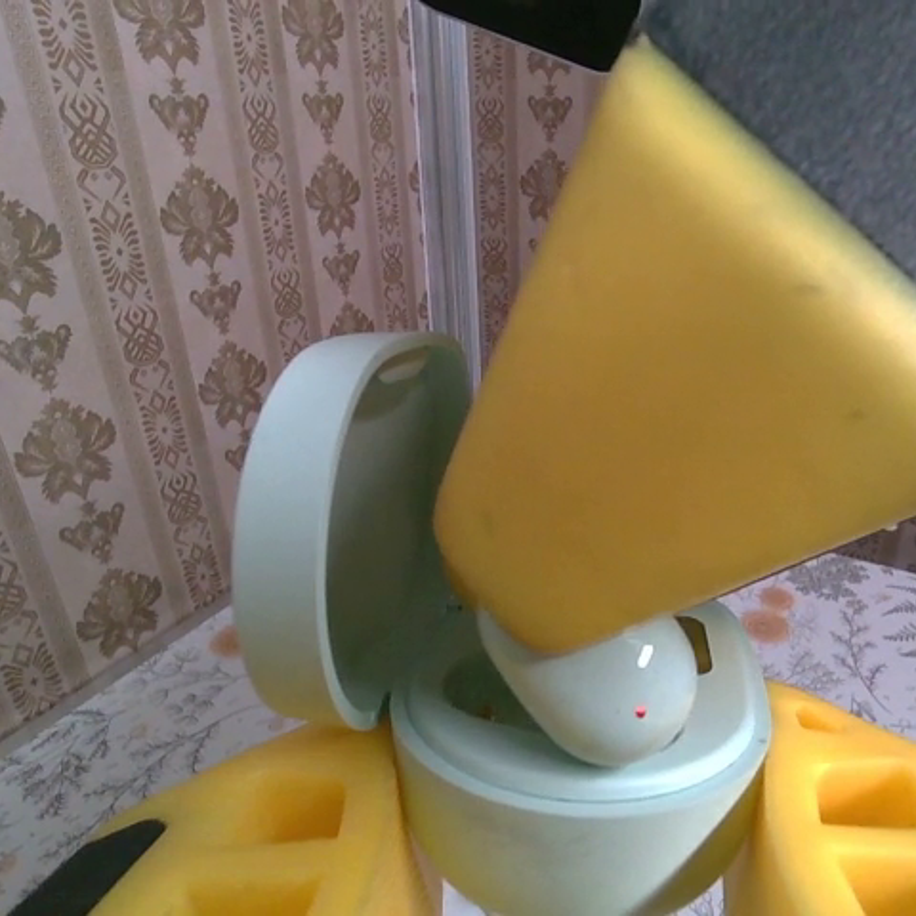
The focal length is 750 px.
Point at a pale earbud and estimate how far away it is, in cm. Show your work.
Pixel: (605, 699)
Edges: (511, 687), (694, 695)
Span in pixels = √((694 − 511)² + (695 − 687)²) = 183 px
Physical span ≈ 1.6 cm
Depth = focal length × physical span / span in pixels = 750 × 1.6 / 183 = 6.6 cm
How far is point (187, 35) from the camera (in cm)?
51.8
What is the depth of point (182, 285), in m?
0.557
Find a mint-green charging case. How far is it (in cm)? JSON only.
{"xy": [577, 783], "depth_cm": 6.1}
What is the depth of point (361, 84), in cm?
66.8
